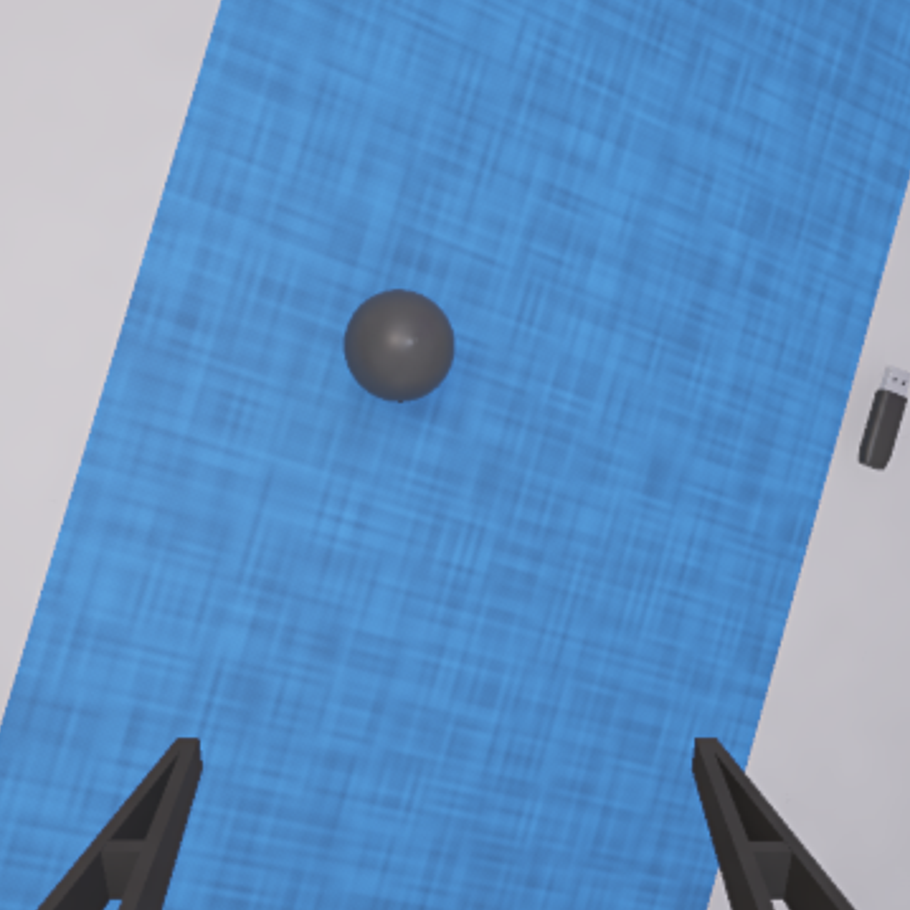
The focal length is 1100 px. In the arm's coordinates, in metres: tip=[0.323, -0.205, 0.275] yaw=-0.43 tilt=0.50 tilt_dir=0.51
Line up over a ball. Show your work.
Ball: at (399, 346)
Going straight down, the gripper lands at: (227, 573)
Error right in the image ~ 0.057 m
Error up in the image ~ 0.086 m
Image right, in the arm's axes = (cos(yaw), sin(yaw)) = (cos(-0.43), sin(-0.43)) = (0.909, -0.417)
Image up, in the arm's axes = (-sin(yaw), cos(yaw)) = (0.417, 0.909)
Move = error right * image right + error up * image up = 0.057 * (0.909, -0.417) + 0.086 * (0.417, 0.909) = (0.088, 0.054) m
Goal = tip + move = (0.323, -0.205) + (0.088, 0.054) = (0.411, -0.151) m
Distance to move = sqrt(0.088**2 + 0.054**2) = 0.103 m
Lined up before the move (within 0.02 m)? 0.103 >= 0.02, so no
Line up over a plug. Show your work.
Plug: at (885, 419)
Going straight down, the gripper lands at: (227, 573)
Error right in the image ~ 0.300 m
Error up in the image ~ 0.065 m
Image right, in the arm's axes = (cos(yaw), sin(yaw)) = (cos(-0.43), sin(-0.43)) = (0.909, -0.417)
Image up, in the arm's axes = (-sin(yaw), cos(yaw)) = (0.417, 0.909)
Move = error right * image right + error up * image up = 0.300 * (0.909, -0.417) + 0.065 * (0.417, 0.909) = (0.300, -0.066) m
Goal = tip + move = (0.323, -0.205) + (0.300, -0.066) = (0.623, -0.271) m
Distance to move = sqrt(0.300**2 + (-0.066)**2) = 0.307 m
Lined up before the move (within 0.02 m)? 0.307 >= 0.02, so no
